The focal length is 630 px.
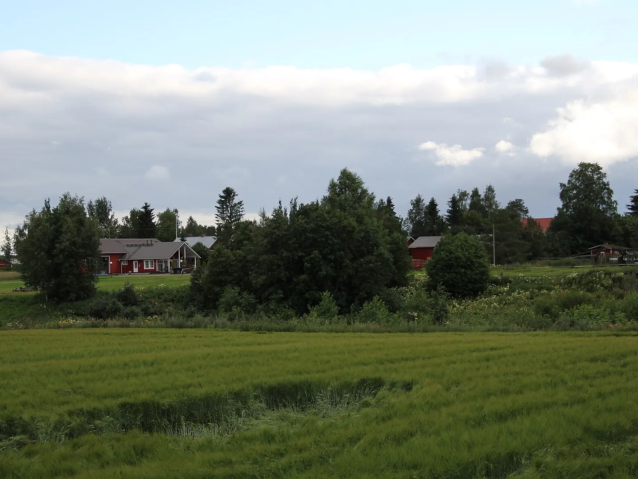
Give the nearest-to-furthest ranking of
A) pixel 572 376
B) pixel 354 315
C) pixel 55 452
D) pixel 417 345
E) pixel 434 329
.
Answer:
1. pixel 55 452
2. pixel 572 376
3. pixel 417 345
4. pixel 434 329
5. pixel 354 315

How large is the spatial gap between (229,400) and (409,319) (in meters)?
23.7

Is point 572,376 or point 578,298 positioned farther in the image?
point 578,298

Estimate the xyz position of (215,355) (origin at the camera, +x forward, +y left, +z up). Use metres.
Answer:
(17.39, 2.84, -3.17)

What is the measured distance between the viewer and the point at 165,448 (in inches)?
363

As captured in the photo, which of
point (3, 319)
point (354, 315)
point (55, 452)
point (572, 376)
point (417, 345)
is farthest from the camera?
point (3, 319)

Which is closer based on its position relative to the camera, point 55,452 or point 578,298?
point 55,452

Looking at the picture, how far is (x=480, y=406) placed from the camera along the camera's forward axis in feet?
34.7

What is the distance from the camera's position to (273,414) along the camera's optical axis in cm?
1128

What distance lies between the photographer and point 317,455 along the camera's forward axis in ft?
27.8

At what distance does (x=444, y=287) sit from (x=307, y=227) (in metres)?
11.7

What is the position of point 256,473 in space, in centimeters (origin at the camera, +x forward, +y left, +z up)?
(788, 78, -291)

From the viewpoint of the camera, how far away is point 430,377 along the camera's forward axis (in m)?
13.2

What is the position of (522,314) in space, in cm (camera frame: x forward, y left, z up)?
(3181, -1025, -377)

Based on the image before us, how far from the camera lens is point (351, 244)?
4535 centimetres

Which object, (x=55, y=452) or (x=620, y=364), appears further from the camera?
(x=620, y=364)

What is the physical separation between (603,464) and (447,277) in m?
40.1

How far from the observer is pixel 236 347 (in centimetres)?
1937

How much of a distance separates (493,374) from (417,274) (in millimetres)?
49061

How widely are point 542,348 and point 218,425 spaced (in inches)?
378

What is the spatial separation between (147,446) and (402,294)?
40385 millimetres

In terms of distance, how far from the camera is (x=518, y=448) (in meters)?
8.28

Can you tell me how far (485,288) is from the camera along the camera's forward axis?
46.9 m
